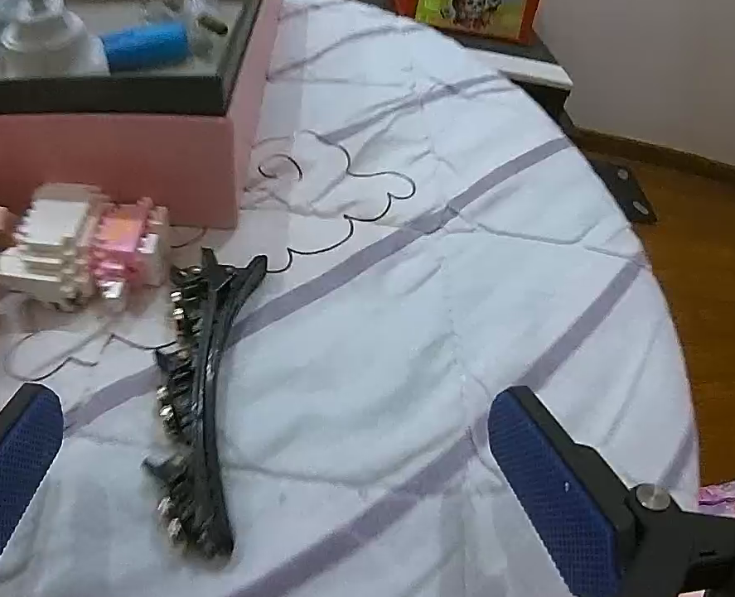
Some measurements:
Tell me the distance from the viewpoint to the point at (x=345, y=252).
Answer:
approximately 17.2cm
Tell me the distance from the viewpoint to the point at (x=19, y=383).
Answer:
approximately 12.3cm
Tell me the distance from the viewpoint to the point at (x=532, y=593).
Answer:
approximately 11.3cm
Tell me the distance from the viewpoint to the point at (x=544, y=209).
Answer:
approximately 20.3cm
